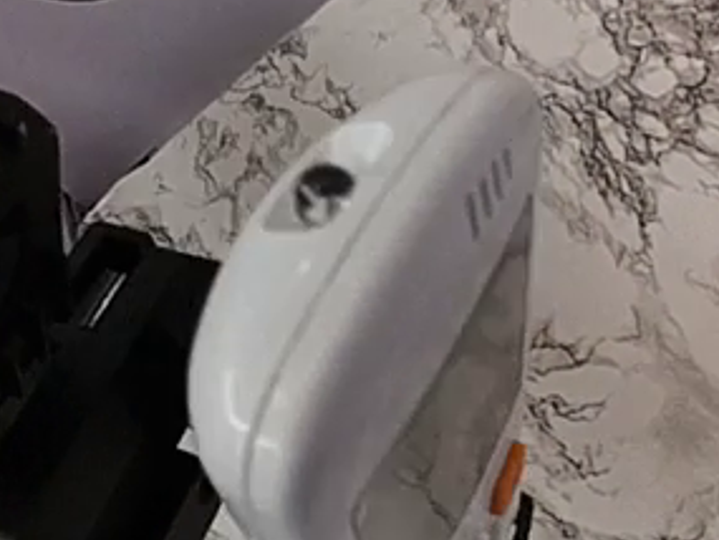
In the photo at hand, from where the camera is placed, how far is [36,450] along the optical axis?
14.9cm

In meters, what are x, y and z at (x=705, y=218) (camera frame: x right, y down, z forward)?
(0.166, -0.024, 0.394)

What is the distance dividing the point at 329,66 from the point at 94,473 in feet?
1.639

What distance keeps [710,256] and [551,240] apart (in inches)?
3.34

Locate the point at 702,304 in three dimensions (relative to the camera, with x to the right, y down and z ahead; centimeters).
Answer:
(15.5, 1.6, 37.2)

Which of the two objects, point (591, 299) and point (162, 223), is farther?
point (162, 223)

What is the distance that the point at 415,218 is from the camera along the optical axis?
75 mm

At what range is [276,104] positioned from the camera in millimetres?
624

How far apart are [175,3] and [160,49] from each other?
0.041 meters

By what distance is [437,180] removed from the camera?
0.252 feet

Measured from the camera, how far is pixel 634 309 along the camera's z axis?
0.390 metres

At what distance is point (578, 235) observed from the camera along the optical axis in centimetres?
42.8

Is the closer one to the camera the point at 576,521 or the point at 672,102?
the point at 576,521

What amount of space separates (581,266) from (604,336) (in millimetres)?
42

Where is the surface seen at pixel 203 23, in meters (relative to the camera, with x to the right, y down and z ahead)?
(-0.131, -0.205, 0.700)

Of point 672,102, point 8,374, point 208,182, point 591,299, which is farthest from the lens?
point 208,182

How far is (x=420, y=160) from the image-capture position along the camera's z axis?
0.252ft

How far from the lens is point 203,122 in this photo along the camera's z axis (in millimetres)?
669

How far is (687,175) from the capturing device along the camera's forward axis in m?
0.411

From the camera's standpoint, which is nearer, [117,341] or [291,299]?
[291,299]

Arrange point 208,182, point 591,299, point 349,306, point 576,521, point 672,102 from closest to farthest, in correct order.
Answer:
point 349,306, point 576,521, point 591,299, point 672,102, point 208,182

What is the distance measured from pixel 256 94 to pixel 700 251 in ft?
1.228
